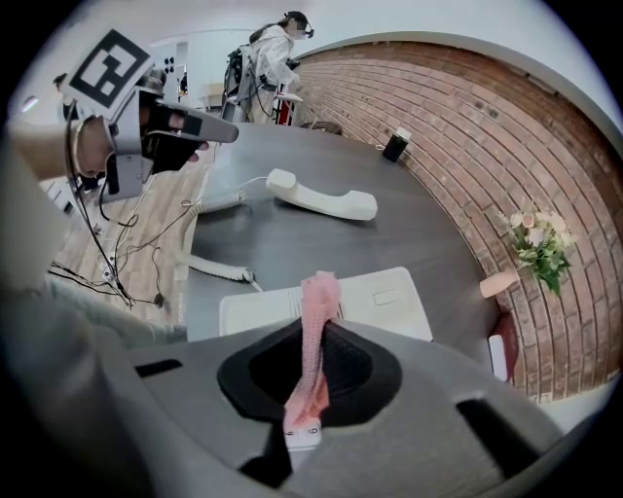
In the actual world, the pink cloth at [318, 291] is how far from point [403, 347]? Approx. 0.061 m
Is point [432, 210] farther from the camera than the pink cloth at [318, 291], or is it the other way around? Point [432, 210]
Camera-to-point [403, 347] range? Approx. 0.057 m
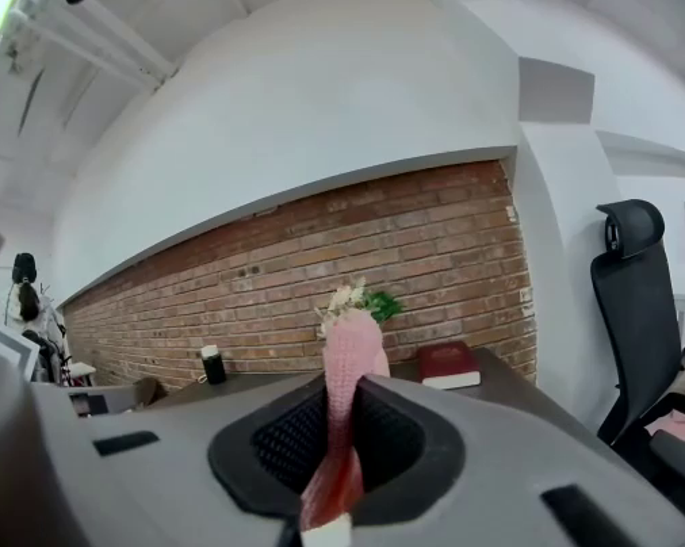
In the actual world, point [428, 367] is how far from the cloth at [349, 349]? Approx. 0.542 m
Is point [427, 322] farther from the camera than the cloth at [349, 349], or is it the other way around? Point [427, 322]
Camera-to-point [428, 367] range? Approx. 0.523 m
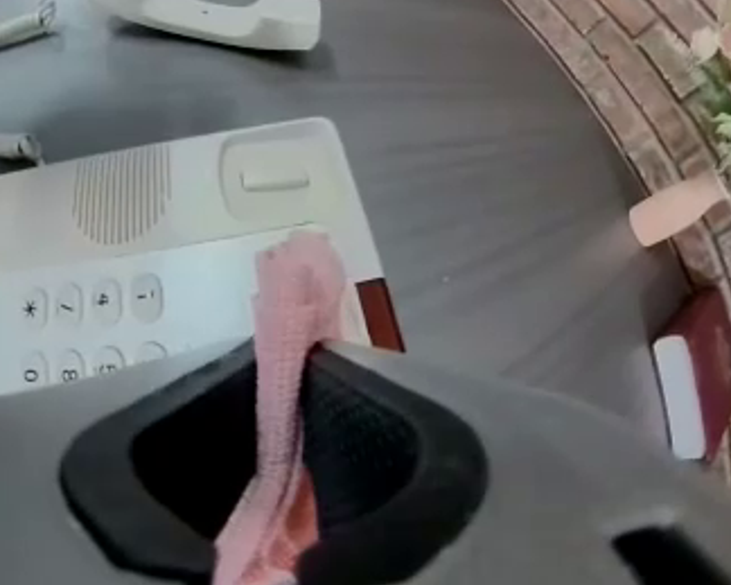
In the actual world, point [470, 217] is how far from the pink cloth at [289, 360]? Approx. 0.230 m
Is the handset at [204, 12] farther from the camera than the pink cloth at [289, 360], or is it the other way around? The handset
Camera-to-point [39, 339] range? Approx. 0.112 m
